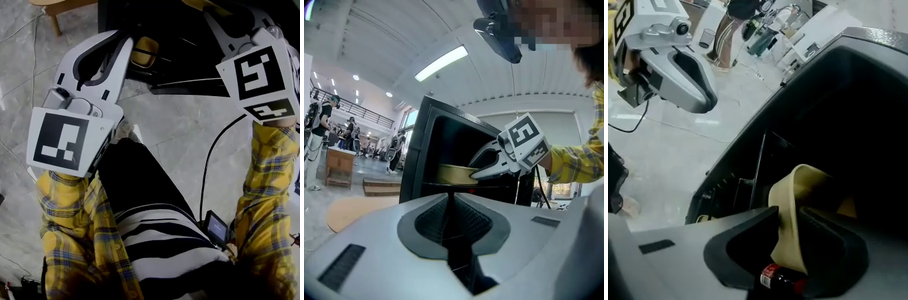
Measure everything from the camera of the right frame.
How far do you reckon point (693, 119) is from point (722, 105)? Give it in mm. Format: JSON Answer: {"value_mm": 394}
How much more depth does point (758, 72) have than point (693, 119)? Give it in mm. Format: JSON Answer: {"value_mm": 1163}
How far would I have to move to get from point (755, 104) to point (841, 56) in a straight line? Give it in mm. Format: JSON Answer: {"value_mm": 1665}
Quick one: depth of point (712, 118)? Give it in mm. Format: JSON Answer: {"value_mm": 1165}
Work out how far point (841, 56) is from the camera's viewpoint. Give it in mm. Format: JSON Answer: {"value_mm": 83}
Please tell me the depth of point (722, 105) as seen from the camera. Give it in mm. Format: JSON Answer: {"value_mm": 1313}
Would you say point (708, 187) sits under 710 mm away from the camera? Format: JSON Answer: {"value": true}
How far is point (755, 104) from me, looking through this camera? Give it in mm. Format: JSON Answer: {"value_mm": 1655}
